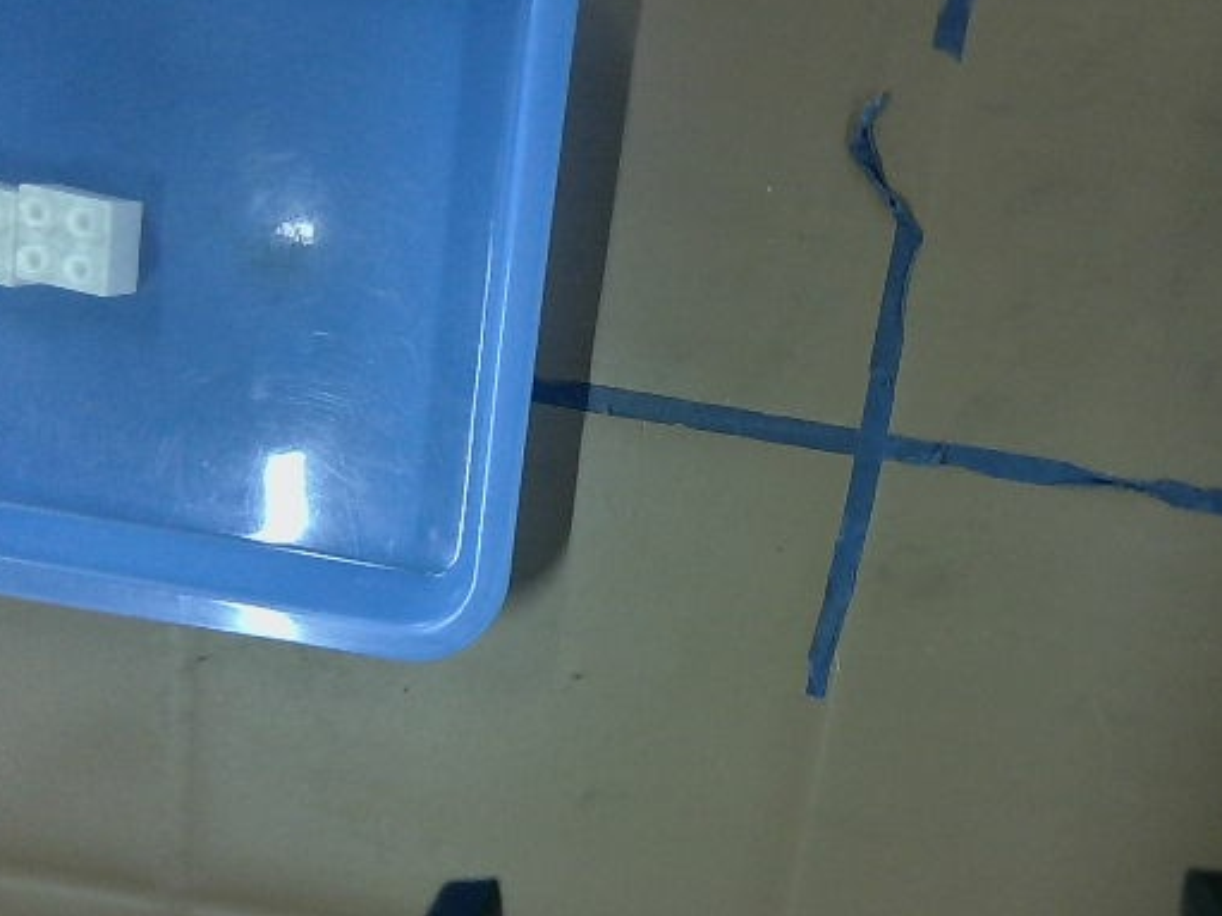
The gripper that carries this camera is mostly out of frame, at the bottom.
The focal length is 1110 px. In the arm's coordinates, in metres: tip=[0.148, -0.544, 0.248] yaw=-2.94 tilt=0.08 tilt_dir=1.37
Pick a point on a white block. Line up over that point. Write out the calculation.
White block: pixel (75, 235)
Spot straight below the gripper: (807, 529)
Error right in the picture: about -0.243 m
Error up in the picture: about 0.111 m
Picture right, in the arm's axes = (cos(yaw), sin(yaw)) = (cos(-2.94), sin(-2.94)) = (-0.980, -0.200)
Picture up, in the arm's axes = (-sin(yaw), cos(yaw)) = (0.200, -0.980)
Move = error right * picture right + error up * picture up = -0.243 * (-0.980, -0.200) + 0.111 * (0.200, -0.980) = (0.260, -0.060) m
Goal = tip + move = (0.148, -0.544) + (0.260, -0.060) = (0.408, -0.604) m
Distance to move = sqrt(0.260^2 + (-0.060)^2) = 0.267 m
Lined up to begin with (within 0.02 m)? 0.267 >= 0.02, so no
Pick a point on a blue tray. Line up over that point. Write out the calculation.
Blue tray: pixel (266, 443)
Spot straight below the gripper: (807, 529)
Error right in the picture: about -0.198 m
Error up in the picture: about 0.036 m
Picture right, in the arm's axes = (cos(yaw), sin(yaw)) = (cos(-2.94), sin(-2.94)) = (-0.980, -0.200)
Picture up, in the arm's axes = (-sin(yaw), cos(yaw)) = (0.200, -0.980)
Move = error right * picture right + error up * picture up = -0.198 * (-0.980, -0.200) + 0.036 * (0.200, -0.980) = (0.201, 0.004) m
Goal = tip + move = (0.148, -0.544) + (0.201, 0.004) = (0.349, -0.540) m
Distance to move = sqrt(0.201^2 + 0.004^2) = 0.201 m
Lined up to begin with (within 0.02 m)? 0.201 >= 0.02, so no
